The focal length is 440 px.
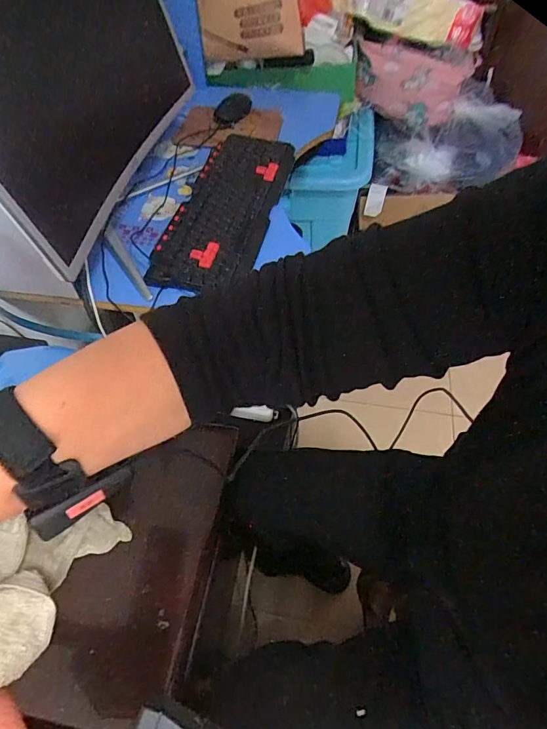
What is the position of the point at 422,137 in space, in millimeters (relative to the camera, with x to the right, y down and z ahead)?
(481, -733, 1430)

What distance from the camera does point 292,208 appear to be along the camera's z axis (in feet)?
4.071

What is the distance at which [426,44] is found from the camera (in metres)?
1.344

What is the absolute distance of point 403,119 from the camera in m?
1.392

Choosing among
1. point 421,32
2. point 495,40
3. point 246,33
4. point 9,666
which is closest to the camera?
point 9,666

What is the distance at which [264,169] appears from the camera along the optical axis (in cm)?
82.3

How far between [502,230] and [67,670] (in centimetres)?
64.7

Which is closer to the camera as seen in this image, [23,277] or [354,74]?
[23,277]

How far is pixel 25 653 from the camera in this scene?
285 mm

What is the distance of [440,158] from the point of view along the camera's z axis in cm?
144.7

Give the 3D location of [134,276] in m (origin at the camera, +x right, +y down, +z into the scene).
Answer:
(-0.211, -0.133, 0.673)

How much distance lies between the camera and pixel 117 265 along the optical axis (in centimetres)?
68.0

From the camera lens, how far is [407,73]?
1346mm

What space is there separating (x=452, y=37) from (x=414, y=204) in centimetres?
47.2

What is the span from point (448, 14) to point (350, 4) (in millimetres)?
292

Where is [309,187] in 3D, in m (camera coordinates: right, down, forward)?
(0.099, -0.480, 1.206)

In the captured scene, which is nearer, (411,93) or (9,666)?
(9,666)

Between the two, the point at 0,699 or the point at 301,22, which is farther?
the point at 301,22

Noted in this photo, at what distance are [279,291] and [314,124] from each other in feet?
3.307

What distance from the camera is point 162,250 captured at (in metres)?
0.685

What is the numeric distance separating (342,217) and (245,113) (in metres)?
0.439

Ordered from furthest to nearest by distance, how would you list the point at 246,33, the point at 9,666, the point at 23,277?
the point at 246,33 > the point at 23,277 > the point at 9,666

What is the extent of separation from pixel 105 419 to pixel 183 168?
0.749 m
